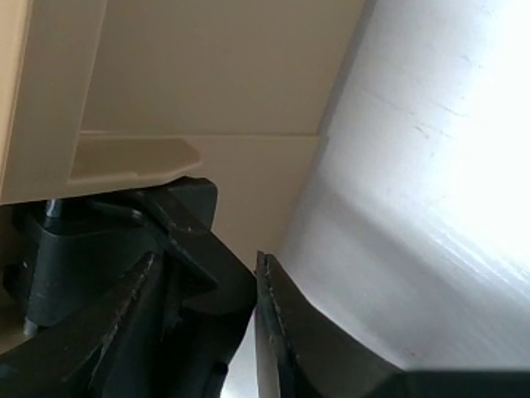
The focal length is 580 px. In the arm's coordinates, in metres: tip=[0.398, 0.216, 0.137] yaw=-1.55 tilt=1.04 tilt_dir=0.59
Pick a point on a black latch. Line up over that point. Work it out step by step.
Black latch: pixel (193, 284)
Where the gripper would land: (422, 227)
Offset right in the image: about 0.008 m (measured in the arm's xy plane; from this camera angle, the point appears left of the landing spot)
Offset up in the image: about -0.001 m
Image right, in the arm's axes = (cos(yaw), sin(yaw)) = (cos(-1.55), sin(-1.55)) = (0.021, -1.000)
Image up, in the arm's axes = (-sin(yaw), cos(yaw)) = (1.000, 0.021)
Move = offset right * image right + offset up * image up = 0.008 * (0.021, -1.000) + (-0.001) * (1.000, 0.021) = (-0.001, -0.008) m
New position = tip + move = (0.398, 0.216) + (-0.001, -0.008) = (0.397, 0.208) m
Distance to move = sqrt((-0.001)^2 + (-0.008)^2) = 0.008 m
Lined up to begin with (within 0.02 m)? 0.008 < 0.02, so yes
